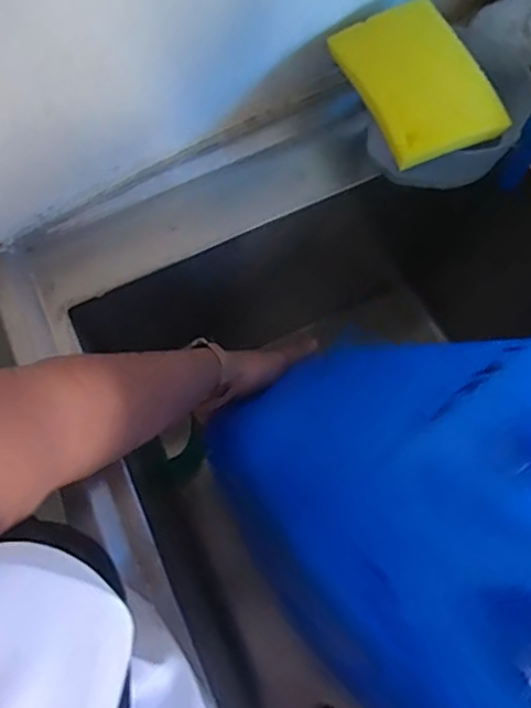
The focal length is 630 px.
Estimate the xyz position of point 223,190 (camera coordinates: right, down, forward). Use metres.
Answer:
(-0.042, -0.163, 0.598)

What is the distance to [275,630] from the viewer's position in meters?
0.849

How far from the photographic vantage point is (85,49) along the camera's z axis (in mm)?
427

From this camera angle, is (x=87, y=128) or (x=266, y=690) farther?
(x=266, y=690)

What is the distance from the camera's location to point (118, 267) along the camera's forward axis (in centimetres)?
57.2

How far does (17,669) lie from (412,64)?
0.505 metres

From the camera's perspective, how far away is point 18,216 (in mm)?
543

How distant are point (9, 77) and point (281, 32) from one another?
0.783 ft

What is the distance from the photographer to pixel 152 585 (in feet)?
1.618

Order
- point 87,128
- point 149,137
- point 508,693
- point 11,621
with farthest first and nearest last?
point 149,137, point 87,128, point 508,693, point 11,621

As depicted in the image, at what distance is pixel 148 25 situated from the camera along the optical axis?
43.8cm

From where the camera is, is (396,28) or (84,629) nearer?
(84,629)

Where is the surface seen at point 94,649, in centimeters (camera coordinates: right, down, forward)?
(-6.5, 10.8, 24.8)

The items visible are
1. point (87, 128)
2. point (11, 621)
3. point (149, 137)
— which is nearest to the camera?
point (11, 621)

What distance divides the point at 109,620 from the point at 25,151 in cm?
37.2

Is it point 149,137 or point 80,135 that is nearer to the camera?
point 80,135

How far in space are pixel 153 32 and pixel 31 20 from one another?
0.332ft

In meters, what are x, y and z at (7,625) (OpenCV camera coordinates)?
(-0.089, 0.091, 0.226)

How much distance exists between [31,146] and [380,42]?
1.043ft

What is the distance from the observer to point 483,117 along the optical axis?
0.507 metres

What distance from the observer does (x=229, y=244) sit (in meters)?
0.594

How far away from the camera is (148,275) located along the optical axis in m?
0.573

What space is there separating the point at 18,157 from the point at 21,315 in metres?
0.144
